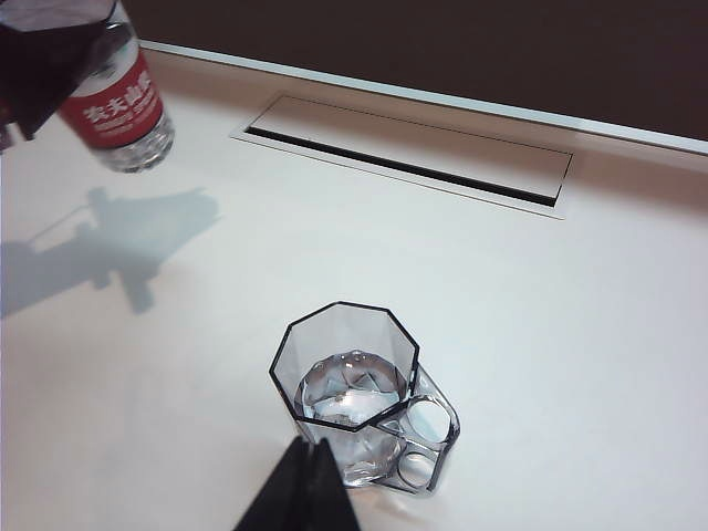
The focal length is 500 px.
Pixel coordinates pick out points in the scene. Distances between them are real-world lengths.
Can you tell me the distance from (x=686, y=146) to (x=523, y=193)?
0.616 ft

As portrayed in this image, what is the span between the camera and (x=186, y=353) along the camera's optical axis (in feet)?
1.325

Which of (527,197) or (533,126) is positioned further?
(533,126)

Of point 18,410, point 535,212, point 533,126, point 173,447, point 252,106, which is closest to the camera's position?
point 173,447

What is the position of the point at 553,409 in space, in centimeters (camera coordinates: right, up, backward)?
(13.5, -10.2, -35.4)

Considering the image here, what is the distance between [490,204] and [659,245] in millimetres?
153

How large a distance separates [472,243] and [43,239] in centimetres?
42.3

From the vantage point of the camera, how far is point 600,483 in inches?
12.57

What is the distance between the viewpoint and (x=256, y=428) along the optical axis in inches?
14.05

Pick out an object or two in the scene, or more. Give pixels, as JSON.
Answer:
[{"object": "rectangular flush cable hatch", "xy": [404, 149]}]

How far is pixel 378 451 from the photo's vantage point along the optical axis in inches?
11.48

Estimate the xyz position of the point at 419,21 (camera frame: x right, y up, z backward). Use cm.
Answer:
(6.5, 26.6, -55.5)

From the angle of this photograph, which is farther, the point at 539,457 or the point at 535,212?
the point at 535,212

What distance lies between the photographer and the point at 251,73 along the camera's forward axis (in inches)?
28.41

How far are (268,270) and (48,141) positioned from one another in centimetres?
38.4

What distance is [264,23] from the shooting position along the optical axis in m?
0.648

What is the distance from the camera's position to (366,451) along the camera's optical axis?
28.3cm

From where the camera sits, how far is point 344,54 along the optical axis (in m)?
0.631
